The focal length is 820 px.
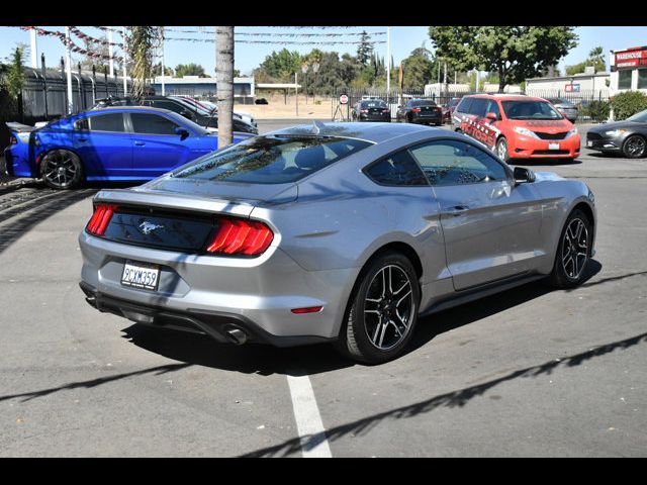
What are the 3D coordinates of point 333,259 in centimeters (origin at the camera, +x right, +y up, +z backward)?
(6, -10, -494)

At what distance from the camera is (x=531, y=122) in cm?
1955

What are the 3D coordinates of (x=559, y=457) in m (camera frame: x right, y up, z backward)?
(1.13, -1.03, -3.94)

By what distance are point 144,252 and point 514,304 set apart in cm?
335

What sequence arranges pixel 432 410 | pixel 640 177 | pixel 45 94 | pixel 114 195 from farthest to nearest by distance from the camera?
pixel 45 94 → pixel 640 177 → pixel 114 195 → pixel 432 410

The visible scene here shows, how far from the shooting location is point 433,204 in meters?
5.75

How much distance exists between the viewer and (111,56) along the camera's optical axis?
38.0m

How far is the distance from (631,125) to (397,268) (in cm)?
1852

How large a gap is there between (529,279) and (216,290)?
3.11m

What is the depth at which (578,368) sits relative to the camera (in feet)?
17.3

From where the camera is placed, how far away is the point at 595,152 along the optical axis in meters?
24.4

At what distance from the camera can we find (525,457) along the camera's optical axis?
3947mm

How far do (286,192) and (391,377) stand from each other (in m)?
1.32

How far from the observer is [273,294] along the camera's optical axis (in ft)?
15.6

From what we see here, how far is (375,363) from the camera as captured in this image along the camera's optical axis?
211 inches

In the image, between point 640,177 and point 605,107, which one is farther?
point 605,107

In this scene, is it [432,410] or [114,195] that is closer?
[432,410]

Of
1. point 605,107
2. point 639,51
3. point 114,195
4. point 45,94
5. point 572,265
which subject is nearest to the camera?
point 114,195

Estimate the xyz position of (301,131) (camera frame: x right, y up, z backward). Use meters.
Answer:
(-0.17, 0.86, -6.38)

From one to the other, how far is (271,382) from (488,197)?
2345 mm

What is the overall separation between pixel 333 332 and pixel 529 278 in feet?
8.08

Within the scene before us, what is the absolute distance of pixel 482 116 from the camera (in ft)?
68.1

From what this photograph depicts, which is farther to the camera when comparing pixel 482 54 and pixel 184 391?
pixel 482 54
